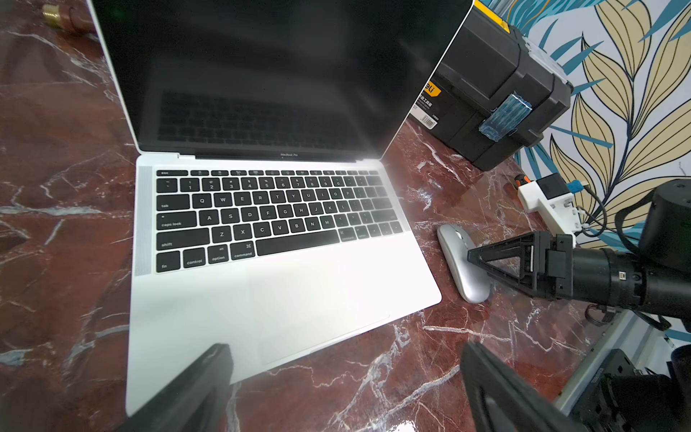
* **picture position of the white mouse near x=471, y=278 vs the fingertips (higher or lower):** Higher.
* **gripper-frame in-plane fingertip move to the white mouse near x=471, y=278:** Right 17.4 centimeters, down 13.6 centimeters.
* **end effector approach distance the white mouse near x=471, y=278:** 19.7 centimeters.
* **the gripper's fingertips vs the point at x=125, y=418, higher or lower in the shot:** Higher.
